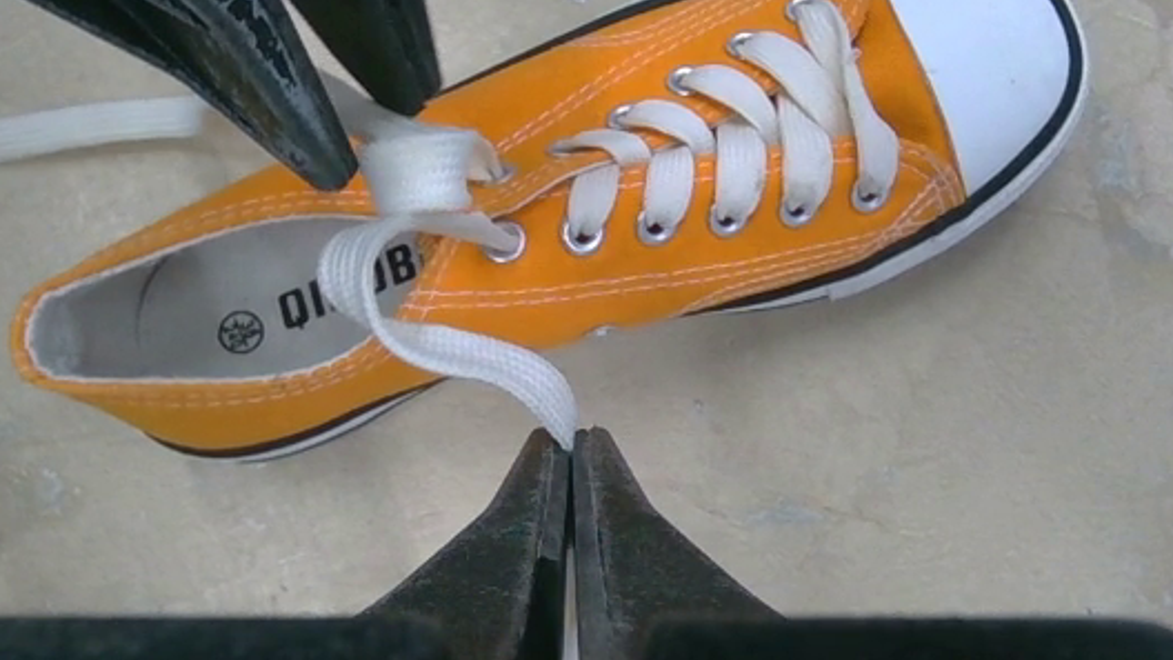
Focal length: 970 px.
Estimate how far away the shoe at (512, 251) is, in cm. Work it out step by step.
True size ≈ 23.1 cm
Endpoints: (83, 402), (1085, 51)
Apparent size = √((1085 − 83)² + (402 − 51)²) = 1062 px
Distance from the camera = focal length × true size ÷ apparent size = 970 × 23.1 ÷ 1062 = 21.1 cm
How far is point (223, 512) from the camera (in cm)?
25.9
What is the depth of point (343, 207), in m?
0.211
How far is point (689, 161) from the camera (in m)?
0.205
